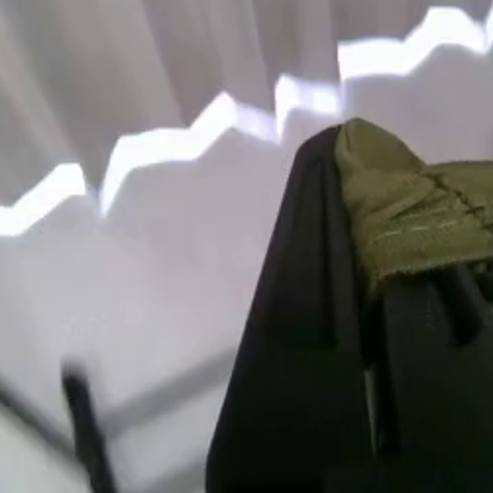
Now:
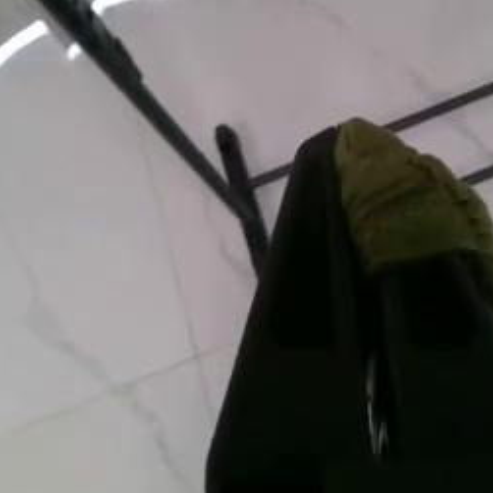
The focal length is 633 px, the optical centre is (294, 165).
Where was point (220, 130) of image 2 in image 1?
[67, 372]
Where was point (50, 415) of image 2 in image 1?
out of view
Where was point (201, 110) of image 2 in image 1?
[46, 344]
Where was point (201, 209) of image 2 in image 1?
[42, 460]
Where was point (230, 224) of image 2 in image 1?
[76, 476]
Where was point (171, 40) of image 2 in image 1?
[16, 267]
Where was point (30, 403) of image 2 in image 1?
out of view
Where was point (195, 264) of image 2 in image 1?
out of view
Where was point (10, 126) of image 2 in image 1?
out of view
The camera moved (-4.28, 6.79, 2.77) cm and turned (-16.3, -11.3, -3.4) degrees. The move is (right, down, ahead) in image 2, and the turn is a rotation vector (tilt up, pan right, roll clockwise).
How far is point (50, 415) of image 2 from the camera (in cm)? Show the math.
Match in image 1: out of view, so can't triangulate
Estimated depth ≈ 102.5 cm
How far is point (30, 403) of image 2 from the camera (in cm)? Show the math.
Match in image 1: out of view, so can't triangulate
Estimated depth ≈ 104.2 cm
